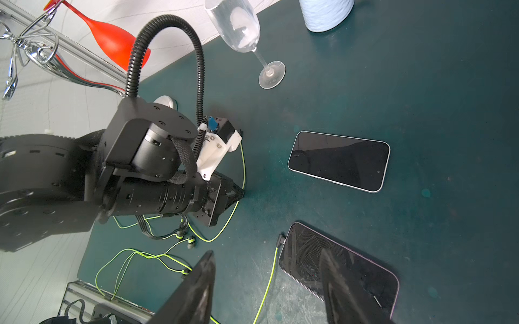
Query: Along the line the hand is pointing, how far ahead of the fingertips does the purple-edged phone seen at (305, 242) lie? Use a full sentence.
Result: The axial distance from the jaws to the purple-edged phone seen at (305, 242) is 13.1 centimeters.
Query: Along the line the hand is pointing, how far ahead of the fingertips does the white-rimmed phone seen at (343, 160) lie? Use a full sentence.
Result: The axial distance from the jaws to the white-rimmed phone seen at (343, 160) is 19.2 centimeters.
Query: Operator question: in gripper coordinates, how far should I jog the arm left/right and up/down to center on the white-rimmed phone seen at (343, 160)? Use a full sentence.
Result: To line the gripper up with the white-rimmed phone seen at (343, 160) in its own frame, it should move 12.2 centimeters right and 4.1 centimeters down.
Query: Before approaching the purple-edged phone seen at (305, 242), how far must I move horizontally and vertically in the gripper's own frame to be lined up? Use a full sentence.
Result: The sideways and vertical offset from the gripper's axis to the purple-edged phone seen at (305, 242) is 6.2 centimeters right and 14.0 centimeters down.
